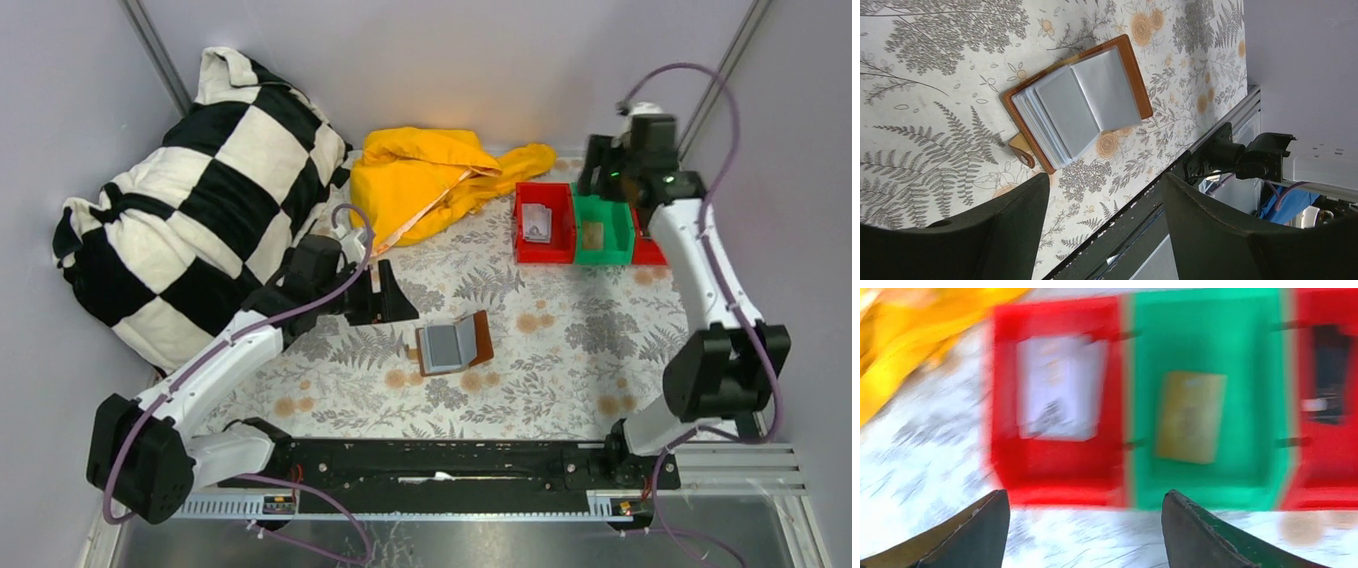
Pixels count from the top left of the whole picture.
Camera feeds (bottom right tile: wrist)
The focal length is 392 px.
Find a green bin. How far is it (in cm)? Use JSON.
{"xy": [1209, 482], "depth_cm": 34.6}
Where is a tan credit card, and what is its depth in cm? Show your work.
Position in the image: (1190, 417)
Opposite edges: (1184, 462), (1196, 371)
Size in the image = sqrt((1196 - 1184)^2 + (462 - 371)^2) = 92 px
Actual size: about 8.7 cm
Depth = focal length * actual size / size in the image = 392 * 8.7 / 92 = 37.1 cm
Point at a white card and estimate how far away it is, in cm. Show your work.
Position in the image: (1060, 388)
Opposite edges: (1053, 436), (1062, 337)
Size in the image = sqrt((1062 - 1053)^2 + (436 - 337)^2) = 99 px
Actual size: about 9.9 cm
Depth = focal length * actual size / size in the image = 392 * 9.9 / 99 = 39.2 cm
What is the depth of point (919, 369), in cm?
42.7
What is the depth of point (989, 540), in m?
0.120
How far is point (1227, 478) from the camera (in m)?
0.349
